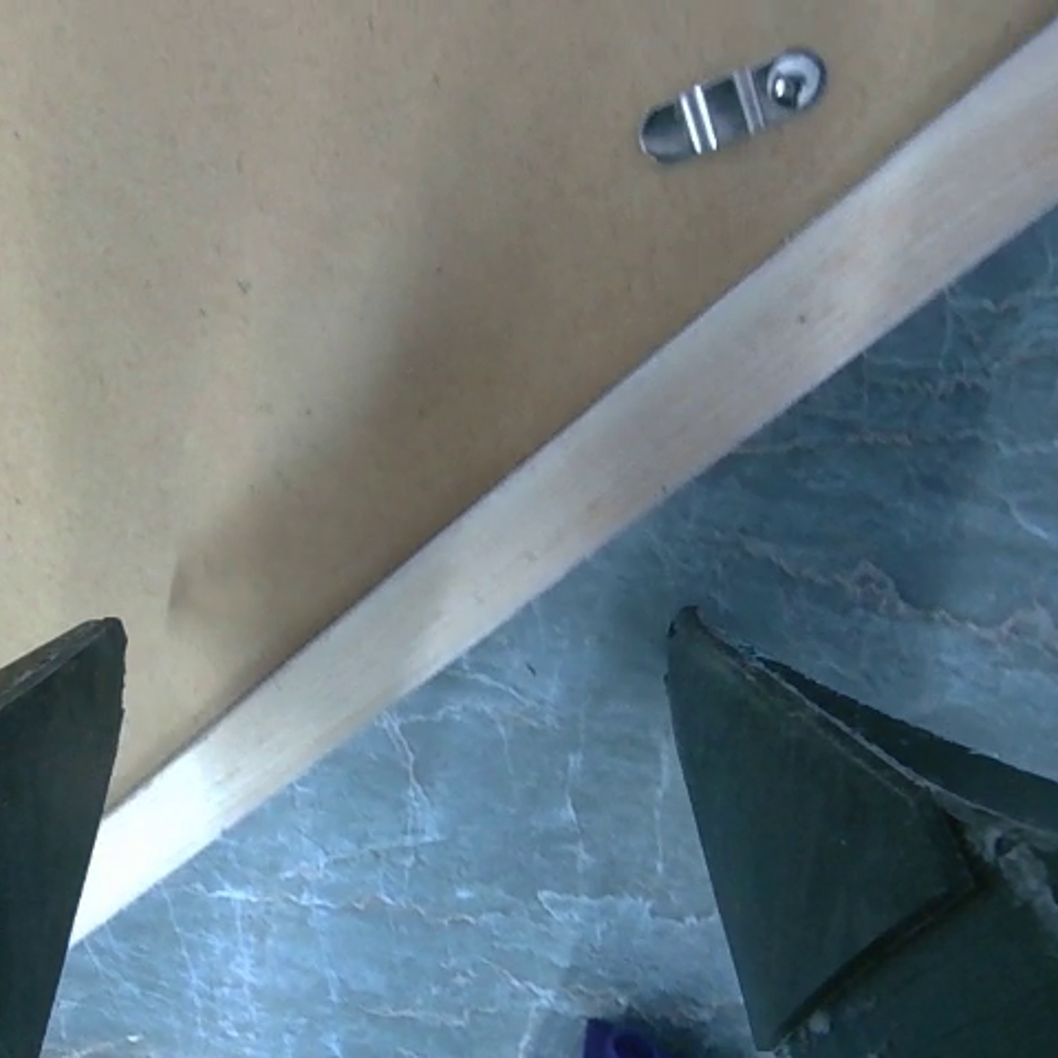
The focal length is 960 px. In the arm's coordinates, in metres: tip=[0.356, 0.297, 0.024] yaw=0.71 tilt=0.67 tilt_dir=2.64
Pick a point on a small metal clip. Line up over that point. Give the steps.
Small metal clip: pixel (757, 98)
Spot straight below the gripper: (407, 623)
Gap right in the picture ≈ 0.047 m
Gap up in the picture ≈ 0.078 m
Picture right, in the arm's axes = (cos(yaw), sin(yaw)) = (cos(0.71), sin(0.71)) = (0.758, 0.652)
Picture up, in the arm's axes = (-sin(yaw), cos(yaw)) = (-0.652, 0.758)
Move = gap right × picture right + gap up × picture up = 0.047 × (0.758, 0.652) + 0.078 × (-0.652, 0.758) = (-0.015, 0.090) m
Goal = tip + move = (0.356, 0.297) + (-0.015, 0.090) = (0.341, 0.387) m
Length of the move = √((-0.015)² + 0.090²) = 0.091 m
Lined up already (within 0.02 m)? 0.091 ≥ 0.02, so no
